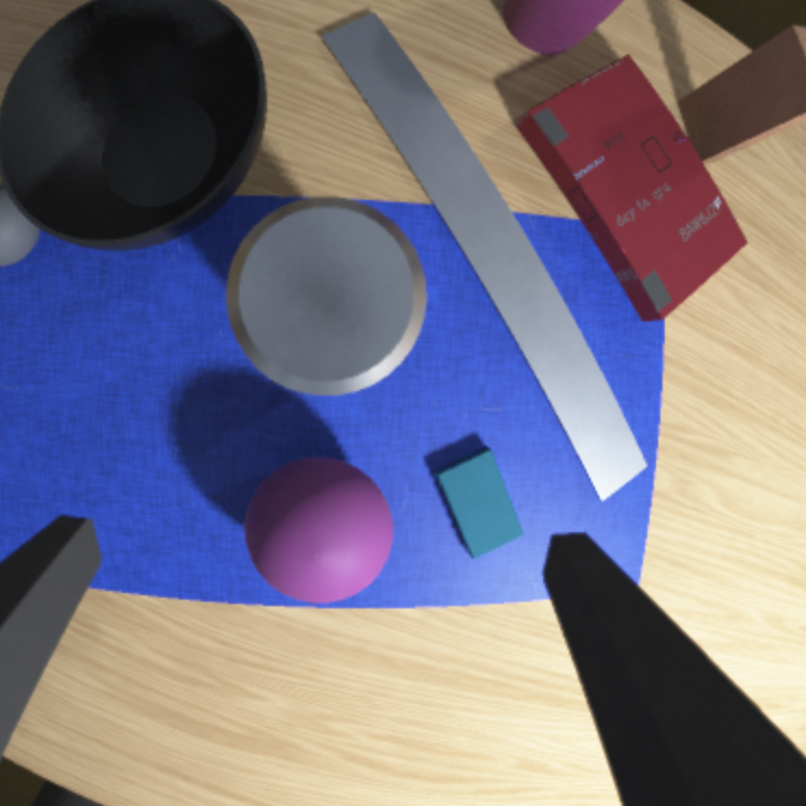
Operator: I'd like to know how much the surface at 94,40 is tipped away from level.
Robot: approximately 76 degrees
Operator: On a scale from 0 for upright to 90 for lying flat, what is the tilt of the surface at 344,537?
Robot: approximately 68 degrees
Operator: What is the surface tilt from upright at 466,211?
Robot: approximately 90 degrees
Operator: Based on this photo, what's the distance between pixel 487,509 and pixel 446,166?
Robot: approximately 0.177 m
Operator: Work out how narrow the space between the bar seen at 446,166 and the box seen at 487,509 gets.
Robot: approximately 0.041 m
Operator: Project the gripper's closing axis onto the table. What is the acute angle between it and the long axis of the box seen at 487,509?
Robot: approximately 65 degrees
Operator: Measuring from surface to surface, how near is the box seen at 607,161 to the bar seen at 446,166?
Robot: approximately 0.032 m
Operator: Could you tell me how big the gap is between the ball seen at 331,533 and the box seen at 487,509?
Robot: approximately 0.032 m
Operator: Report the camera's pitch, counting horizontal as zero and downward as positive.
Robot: approximately 80 degrees
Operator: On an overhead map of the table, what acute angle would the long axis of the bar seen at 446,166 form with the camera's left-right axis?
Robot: approximately 59 degrees
